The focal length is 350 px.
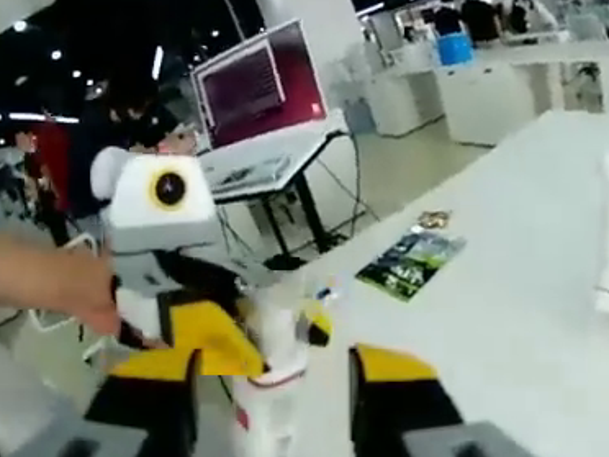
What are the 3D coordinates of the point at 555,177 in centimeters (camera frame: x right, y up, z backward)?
(52.5, 8.9, -56.6)

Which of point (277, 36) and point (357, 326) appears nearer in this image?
point (357, 326)

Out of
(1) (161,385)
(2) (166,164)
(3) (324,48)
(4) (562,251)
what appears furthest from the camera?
(3) (324,48)

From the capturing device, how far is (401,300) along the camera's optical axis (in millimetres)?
461

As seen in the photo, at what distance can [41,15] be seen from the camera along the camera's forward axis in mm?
2154

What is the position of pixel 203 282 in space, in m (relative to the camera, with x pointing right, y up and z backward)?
(-0.065, -0.036, -0.216)

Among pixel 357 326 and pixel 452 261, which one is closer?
pixel 357 326

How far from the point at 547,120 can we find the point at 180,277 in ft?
3.66

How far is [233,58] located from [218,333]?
749 millimetres

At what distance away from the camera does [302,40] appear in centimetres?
63.3

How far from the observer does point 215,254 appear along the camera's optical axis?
22.7cm

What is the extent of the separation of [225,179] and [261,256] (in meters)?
1.47

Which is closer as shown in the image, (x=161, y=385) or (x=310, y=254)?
(x=161, y=385)

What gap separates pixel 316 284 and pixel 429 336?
0.23m

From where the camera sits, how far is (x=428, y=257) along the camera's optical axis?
0.52 metres

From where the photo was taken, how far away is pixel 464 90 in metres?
2.62

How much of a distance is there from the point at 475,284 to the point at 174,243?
395 millimetres

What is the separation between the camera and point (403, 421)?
0.07m

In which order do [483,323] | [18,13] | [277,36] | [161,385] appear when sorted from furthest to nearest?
[18,13]
[277,36]
[483,323]
[161,385]

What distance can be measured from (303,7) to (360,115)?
169.8 centimetres

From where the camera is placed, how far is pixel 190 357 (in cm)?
9.6

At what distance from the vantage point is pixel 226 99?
77.6 centimetres

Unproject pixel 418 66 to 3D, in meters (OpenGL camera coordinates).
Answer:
(1.212, 1.632, -3.122)
